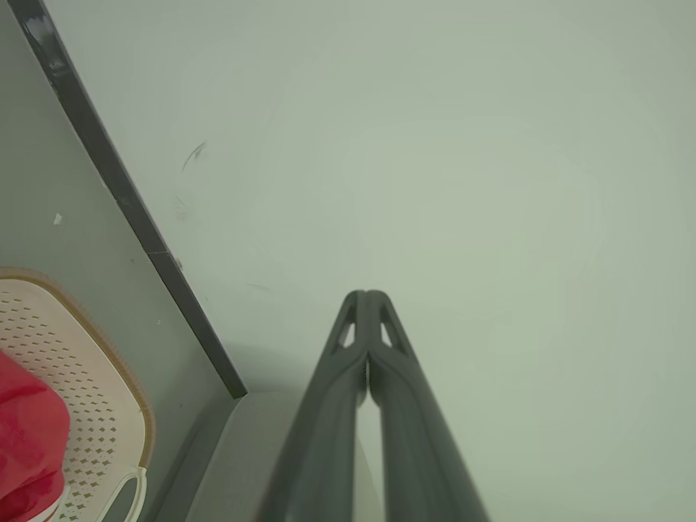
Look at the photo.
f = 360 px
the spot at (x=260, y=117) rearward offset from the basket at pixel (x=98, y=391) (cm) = 8.1
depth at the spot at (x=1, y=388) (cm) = 32.2
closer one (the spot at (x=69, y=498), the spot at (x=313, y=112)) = spot at (x=69, y=498)
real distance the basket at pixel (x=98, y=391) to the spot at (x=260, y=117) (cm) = 40.5
